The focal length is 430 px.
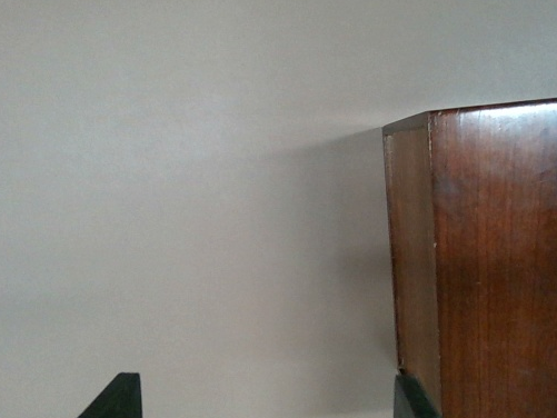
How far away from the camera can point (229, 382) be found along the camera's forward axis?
622 mm

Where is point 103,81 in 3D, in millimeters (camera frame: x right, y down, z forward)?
(-229, -166, 583)

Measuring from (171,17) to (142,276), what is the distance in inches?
13.66

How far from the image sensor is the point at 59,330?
2.060 ft

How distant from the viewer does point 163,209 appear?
1.963 ft

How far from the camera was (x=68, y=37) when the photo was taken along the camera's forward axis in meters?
0.578

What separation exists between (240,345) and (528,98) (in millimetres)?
513

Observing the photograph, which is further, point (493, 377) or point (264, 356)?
point (264, 356)

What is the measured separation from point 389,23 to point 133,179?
1.284 ft

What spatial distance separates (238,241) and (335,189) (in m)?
0.150

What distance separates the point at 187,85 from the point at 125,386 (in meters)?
0.494

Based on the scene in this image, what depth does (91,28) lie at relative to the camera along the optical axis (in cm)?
57.5

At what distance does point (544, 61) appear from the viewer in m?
0.545

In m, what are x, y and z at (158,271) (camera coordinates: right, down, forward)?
(-0.169, 0.089, 0.609)

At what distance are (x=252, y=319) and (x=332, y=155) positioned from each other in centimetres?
25.6

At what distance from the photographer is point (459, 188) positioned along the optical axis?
0.361 metres

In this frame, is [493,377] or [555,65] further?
[555,65]

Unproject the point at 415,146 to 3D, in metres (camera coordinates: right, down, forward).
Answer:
(0.130, -0.059, 0.408)

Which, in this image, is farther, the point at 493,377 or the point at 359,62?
the point at 359,62

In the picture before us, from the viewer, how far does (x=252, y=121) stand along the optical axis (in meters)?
0.577

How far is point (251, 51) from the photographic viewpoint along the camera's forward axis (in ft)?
1.859
